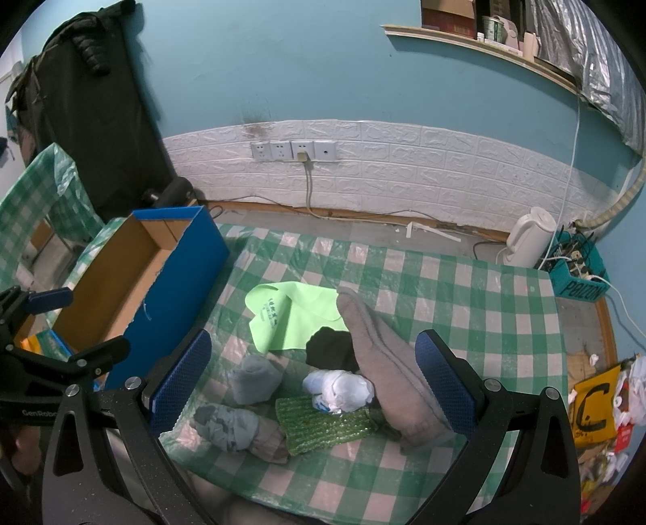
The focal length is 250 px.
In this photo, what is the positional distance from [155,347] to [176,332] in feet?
0.150

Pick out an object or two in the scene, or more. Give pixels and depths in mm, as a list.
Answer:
- black cloth (329, 349): 276 mm
- lime-green cloth (291, 315): 354 mm
- green bubble-textured sheet (323, 424): 240 mm
- wall (323, 61): 571 mm
- green-and-white checked tablecloth (464, 307): 325 mm
- grey felt slipper (388, 364): 218 mm

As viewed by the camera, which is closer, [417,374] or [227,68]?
[417,374]

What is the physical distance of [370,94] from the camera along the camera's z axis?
0.622 meters

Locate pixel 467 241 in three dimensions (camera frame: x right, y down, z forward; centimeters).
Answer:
(62.5, -8.1, 86.6)

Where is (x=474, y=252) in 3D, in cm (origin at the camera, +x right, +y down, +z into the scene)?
(63.7, -3.7, 83.3)

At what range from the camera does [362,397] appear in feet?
0.643

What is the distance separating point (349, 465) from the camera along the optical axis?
0.690ft

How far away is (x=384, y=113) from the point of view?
65.9 centimetres

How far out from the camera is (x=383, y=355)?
0.223m

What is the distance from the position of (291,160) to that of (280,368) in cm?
79.0

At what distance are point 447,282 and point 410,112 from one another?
0.570m

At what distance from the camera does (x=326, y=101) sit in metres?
0.681

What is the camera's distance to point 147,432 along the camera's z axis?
0.045 m

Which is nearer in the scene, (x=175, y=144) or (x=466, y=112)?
(x=466, y=112)

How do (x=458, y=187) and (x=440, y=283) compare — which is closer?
(x=440, y=283)

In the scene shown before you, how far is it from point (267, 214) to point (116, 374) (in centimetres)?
97.8

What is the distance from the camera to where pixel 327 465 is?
0.212 m
